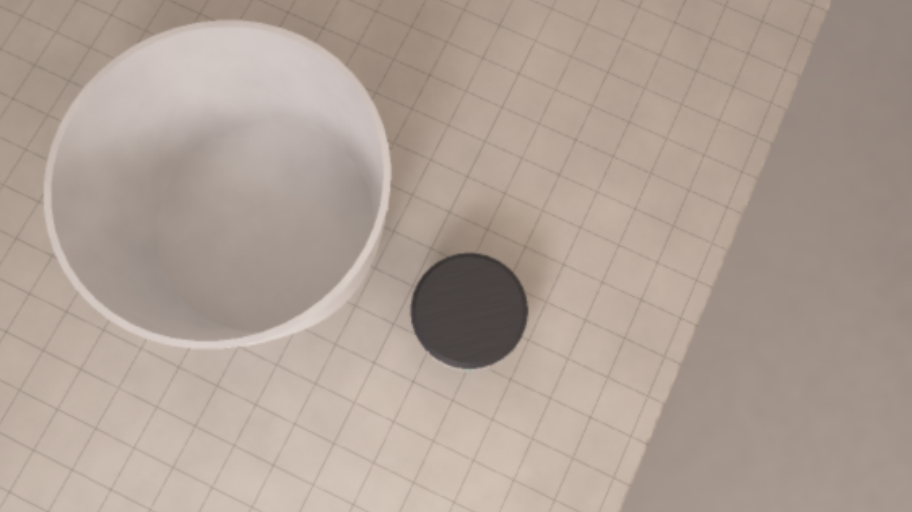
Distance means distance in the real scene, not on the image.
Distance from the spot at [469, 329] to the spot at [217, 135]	0.258 metres
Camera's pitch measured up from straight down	14°
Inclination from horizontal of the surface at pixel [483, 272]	0°
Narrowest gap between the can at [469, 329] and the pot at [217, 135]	0.036 metres
